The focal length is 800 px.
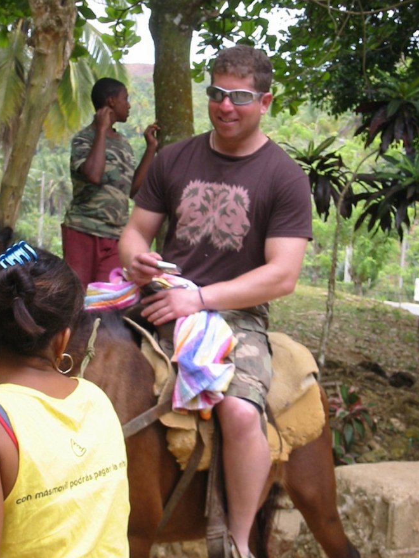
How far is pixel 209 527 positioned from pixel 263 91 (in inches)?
74.8

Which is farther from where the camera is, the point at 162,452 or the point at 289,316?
the point at 289,316

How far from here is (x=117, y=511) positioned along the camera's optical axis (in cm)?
192

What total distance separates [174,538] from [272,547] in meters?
2.48

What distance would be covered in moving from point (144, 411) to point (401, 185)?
5182 mm

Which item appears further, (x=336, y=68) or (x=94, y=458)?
(x=336, y=68)

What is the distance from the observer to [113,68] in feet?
78.7

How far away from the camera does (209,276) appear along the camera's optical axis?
3524 millimetres

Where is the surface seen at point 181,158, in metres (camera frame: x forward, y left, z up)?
(3.69, 0.13, 0.55)

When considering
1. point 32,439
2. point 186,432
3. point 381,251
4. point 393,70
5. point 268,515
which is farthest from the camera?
point 381,251

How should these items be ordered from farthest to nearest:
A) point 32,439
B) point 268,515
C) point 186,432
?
point 268,515
point 186,432
point 32,439

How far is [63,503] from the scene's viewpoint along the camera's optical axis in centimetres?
174

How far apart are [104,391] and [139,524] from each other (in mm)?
595

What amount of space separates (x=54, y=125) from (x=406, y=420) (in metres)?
17.9

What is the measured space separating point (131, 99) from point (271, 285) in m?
65.2

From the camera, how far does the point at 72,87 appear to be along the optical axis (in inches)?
875

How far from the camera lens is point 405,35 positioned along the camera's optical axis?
9.60 metres

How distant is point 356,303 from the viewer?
15175 millimetres

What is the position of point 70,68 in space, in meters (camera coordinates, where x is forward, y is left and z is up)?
(21.30, 3.68, 5.60)

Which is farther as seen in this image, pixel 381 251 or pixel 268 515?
pixel 381 251

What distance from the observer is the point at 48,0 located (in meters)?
4.30

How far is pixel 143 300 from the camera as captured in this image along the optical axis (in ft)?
11.3

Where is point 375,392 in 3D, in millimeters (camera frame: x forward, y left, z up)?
(8323, -1713, -1177)
